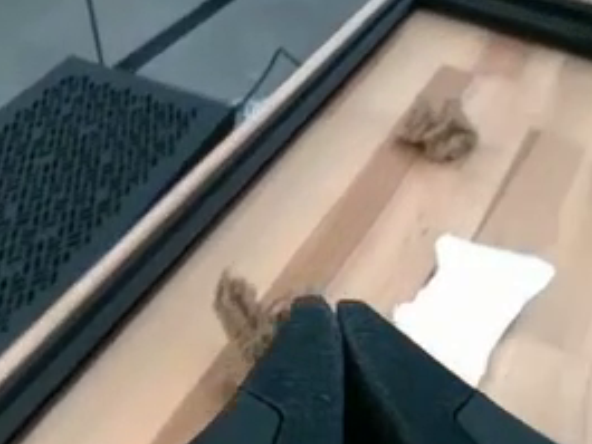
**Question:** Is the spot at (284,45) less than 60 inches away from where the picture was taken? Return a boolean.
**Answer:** false

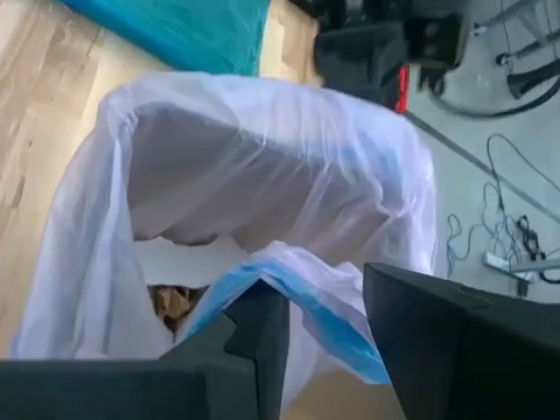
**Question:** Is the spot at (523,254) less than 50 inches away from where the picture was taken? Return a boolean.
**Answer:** false

